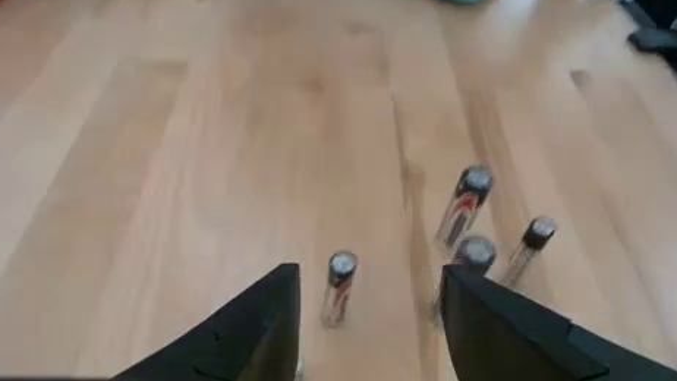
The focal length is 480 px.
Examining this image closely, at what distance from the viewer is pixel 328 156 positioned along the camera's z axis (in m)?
0.279

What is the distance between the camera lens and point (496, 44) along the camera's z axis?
1.269 feet

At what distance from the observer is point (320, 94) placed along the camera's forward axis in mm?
320

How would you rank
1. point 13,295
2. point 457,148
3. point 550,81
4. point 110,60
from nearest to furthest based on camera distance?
point 13,295 → point 457,148 → point 110,60 → point 550,81

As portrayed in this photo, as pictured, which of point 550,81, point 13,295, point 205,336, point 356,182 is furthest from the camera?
point 550,81

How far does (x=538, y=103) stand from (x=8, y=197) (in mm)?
330

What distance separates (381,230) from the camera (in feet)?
0.805

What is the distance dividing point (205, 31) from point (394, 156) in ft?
0.599

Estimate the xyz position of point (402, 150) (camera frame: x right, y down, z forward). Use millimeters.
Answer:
(38, -24, 289)

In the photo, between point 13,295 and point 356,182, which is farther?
point 356,182

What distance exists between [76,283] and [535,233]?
0.655 ft

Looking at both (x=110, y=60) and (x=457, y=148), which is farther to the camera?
(x=110, y=60)

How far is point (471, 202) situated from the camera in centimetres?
21.1

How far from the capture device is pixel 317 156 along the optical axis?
27.8cm

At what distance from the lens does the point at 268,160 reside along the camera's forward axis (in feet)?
0.892

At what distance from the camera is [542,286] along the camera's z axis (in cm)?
23.1

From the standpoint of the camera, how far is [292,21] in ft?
1.254

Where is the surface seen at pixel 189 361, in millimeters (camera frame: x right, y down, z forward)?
(-20, 22, 61)

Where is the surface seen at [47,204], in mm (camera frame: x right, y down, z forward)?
(-146, 7, 235)

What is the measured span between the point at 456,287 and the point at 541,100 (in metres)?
0.282

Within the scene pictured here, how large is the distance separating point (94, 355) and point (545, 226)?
19.2 cm

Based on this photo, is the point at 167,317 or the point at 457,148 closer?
the point at 167,317

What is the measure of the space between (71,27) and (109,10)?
0.112 ft
